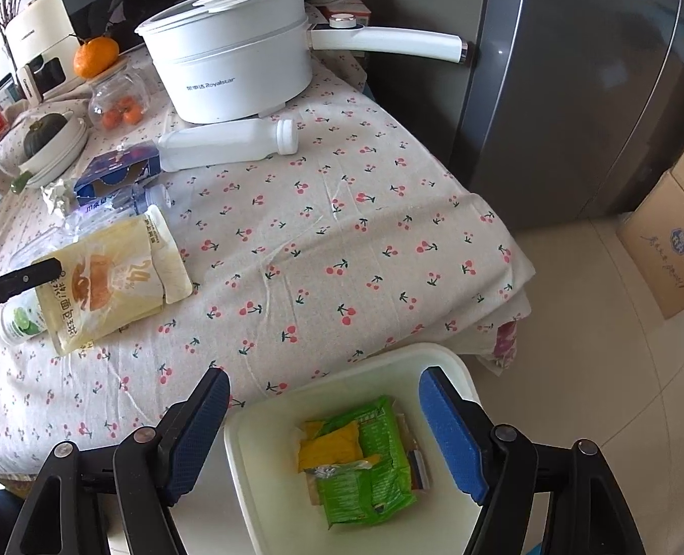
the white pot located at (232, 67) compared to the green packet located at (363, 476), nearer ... the white pot
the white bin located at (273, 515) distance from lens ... 227 mm
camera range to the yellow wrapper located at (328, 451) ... 394 mm
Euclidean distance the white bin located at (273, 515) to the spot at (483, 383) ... 413 mm
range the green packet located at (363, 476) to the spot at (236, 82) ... 537 mm
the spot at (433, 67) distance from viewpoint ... 424 mm
